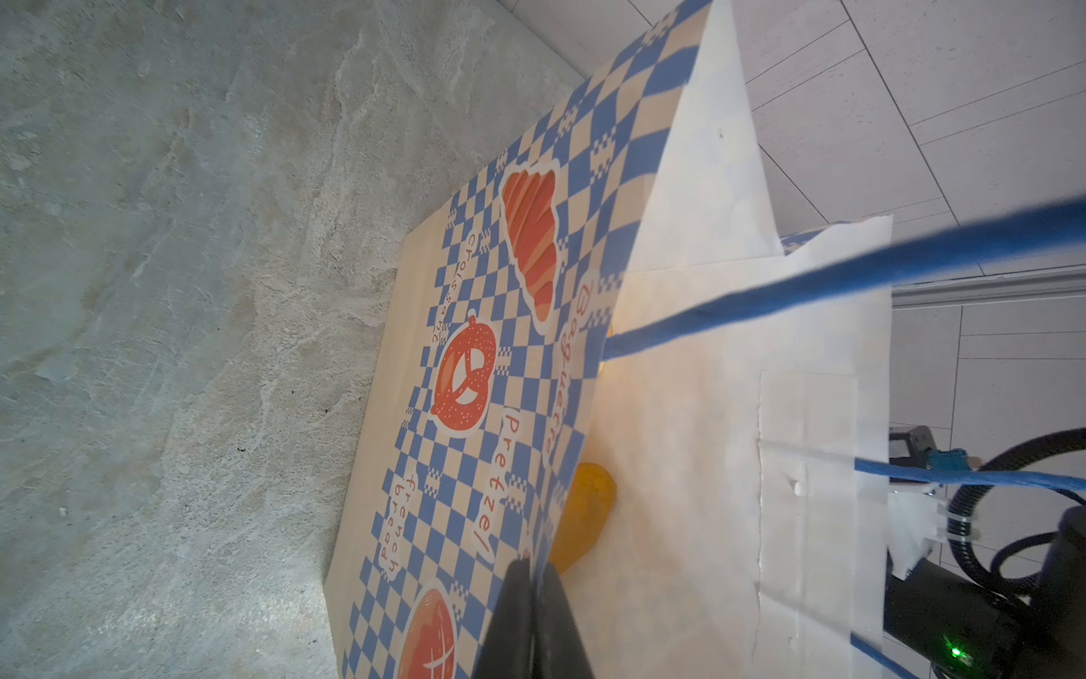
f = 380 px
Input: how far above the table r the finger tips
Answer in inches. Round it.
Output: The drop is 10 inches.
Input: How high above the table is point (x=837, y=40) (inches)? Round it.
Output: It's 6 inches up.
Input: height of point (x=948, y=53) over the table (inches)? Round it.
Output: It's 8 inches up.
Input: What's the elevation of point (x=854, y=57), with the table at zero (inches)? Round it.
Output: Its height is 6 inches.
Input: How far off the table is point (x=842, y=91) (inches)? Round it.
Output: It's 5 inches up.
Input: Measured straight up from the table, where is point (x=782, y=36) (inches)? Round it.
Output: It's 5 inches up.
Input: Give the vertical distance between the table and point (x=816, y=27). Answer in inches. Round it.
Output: Its height is 6 inches.
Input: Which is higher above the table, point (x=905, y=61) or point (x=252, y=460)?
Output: It's point (x=905, y=61).
